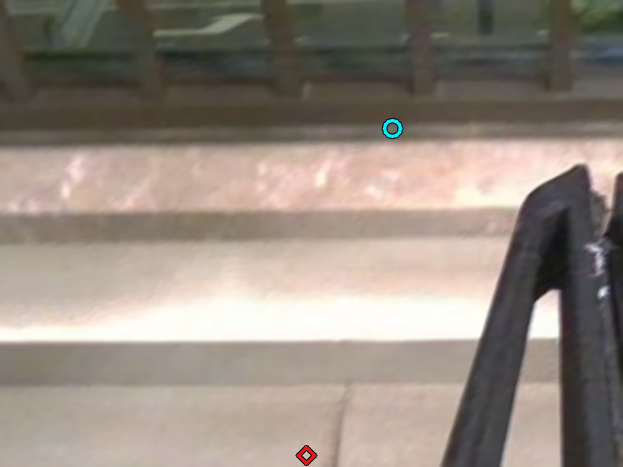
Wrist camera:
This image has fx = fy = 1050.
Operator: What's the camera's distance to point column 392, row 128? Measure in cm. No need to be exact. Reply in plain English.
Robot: The camera's distance to point column 392, row 128 comes out to 98cm.
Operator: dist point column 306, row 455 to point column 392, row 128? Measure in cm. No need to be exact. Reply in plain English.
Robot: The segment joining point column 306, row 455 and point column 392, row 128 has a length of 35cm.
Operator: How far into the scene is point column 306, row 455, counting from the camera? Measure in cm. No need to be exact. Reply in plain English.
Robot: The image puts point column 306, row 455 at a depth of 108cm.
